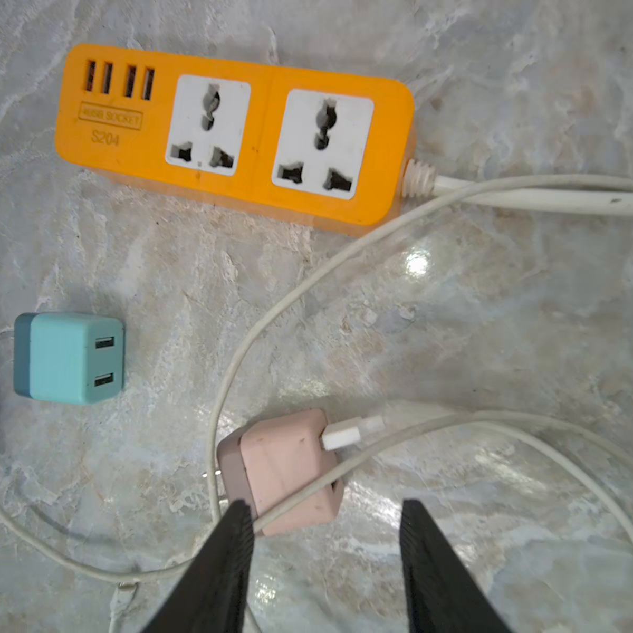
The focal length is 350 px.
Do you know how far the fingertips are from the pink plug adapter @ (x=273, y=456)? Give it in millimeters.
Distance is 57 mm.
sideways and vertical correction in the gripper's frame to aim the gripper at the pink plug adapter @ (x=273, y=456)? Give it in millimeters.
The sideways and vertical offset from the gripper's axis to the pink plug adapter @ (x=273, y=456) is 25 mm left and 26 mm down.
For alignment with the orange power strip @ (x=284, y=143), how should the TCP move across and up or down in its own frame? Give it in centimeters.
Move the gripper 1.9 cm left and 8.3 cm up.
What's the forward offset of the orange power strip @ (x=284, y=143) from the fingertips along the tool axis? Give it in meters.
Around 0.087 m forward.
